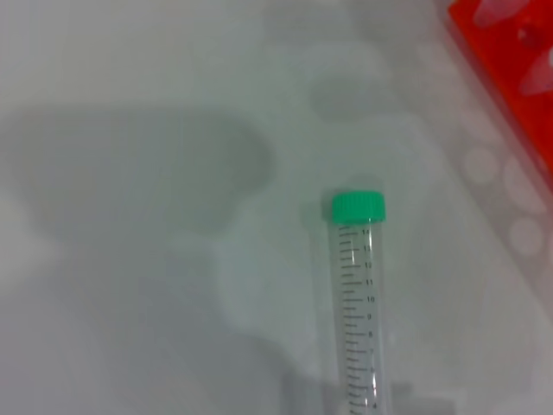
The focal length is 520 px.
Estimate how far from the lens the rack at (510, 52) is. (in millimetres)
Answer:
241 millimetres.
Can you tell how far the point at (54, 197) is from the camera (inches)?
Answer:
7.8 inches.
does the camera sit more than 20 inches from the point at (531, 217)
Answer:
No.
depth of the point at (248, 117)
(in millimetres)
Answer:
219 millimetres.
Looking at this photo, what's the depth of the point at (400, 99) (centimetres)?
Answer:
23.4 centimetres.
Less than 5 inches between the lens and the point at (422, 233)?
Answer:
No.
